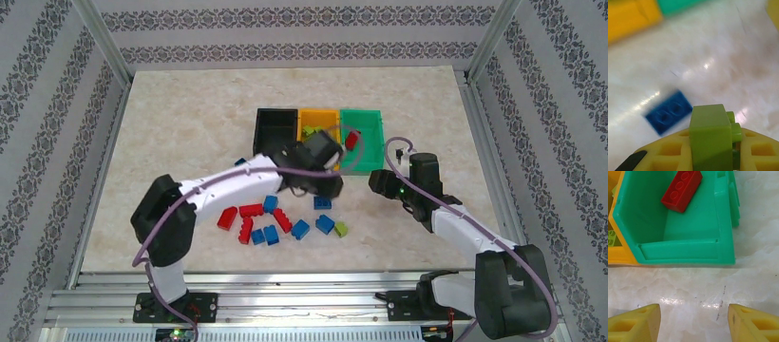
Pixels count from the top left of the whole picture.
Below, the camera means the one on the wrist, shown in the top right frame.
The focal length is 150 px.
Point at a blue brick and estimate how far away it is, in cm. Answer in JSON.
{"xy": [668, 112], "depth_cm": 16.8}
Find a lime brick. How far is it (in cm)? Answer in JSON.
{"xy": [710, 135], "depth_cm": 6.0}
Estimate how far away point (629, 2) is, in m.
0.13
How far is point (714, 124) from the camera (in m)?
0.06
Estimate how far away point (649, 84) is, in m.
0.18
